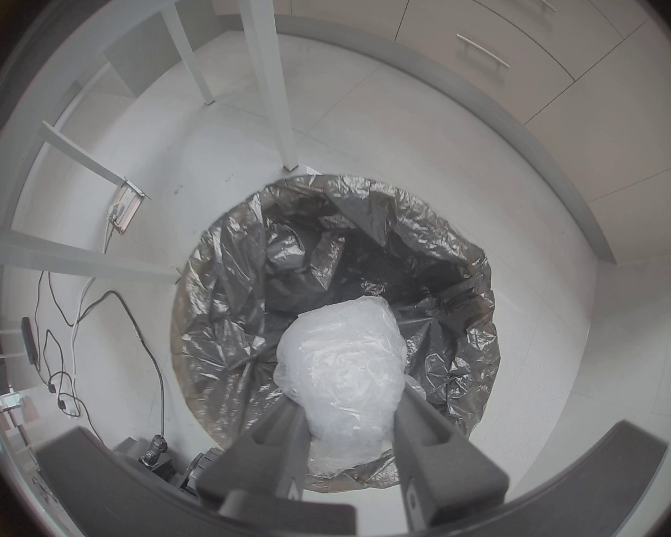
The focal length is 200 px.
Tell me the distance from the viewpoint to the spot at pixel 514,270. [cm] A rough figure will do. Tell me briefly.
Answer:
Relative to the camera, the spot at pixel 514,270 sits at a depth of 41 centimeters.
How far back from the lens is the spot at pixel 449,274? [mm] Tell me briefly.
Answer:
From the viewpoint of this photo, the spot at pixel 449,274 is 116 millimeters away.
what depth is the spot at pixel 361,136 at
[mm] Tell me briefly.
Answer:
The estimated depth of the spot at pixel 361,136 from the camera is 416 millimeters.
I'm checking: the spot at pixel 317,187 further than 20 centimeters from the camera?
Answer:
No.
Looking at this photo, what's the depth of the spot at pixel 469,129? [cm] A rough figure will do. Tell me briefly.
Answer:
The spot at pixel 469,129 is at a depth of 45 centimeters.
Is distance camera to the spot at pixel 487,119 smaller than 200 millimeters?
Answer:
No.
